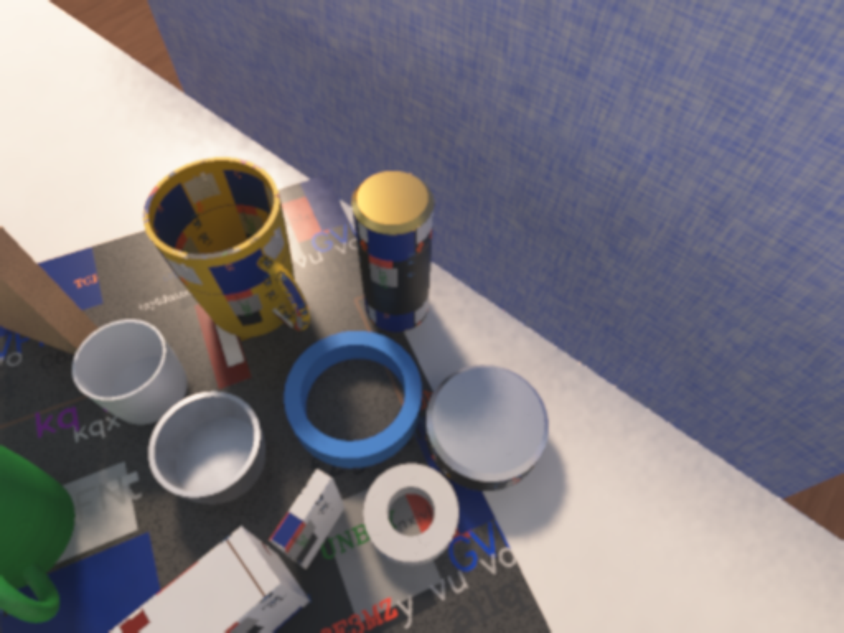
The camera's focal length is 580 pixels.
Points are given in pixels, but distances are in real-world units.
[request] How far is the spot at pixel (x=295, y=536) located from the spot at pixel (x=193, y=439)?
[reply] 5 inches.
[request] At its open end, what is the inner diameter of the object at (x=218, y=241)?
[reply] 3 inches.
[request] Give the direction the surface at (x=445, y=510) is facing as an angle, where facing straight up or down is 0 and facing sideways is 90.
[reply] 0°.
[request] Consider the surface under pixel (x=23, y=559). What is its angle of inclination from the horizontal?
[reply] 89°.
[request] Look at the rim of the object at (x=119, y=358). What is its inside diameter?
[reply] 2 inches.
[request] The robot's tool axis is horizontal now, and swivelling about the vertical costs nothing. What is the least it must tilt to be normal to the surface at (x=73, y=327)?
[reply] 0°.
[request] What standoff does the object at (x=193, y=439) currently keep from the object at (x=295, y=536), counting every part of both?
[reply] 2 inches.
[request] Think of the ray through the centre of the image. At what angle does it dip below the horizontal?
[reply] 59°.
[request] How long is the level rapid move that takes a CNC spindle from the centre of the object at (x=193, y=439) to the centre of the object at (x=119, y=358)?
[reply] 3 inches.
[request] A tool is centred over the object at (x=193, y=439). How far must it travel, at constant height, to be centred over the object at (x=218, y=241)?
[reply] 5 inches.
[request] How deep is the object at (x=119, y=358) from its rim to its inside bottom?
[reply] 2 inches.
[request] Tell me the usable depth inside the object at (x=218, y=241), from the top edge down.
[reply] 4 inches.
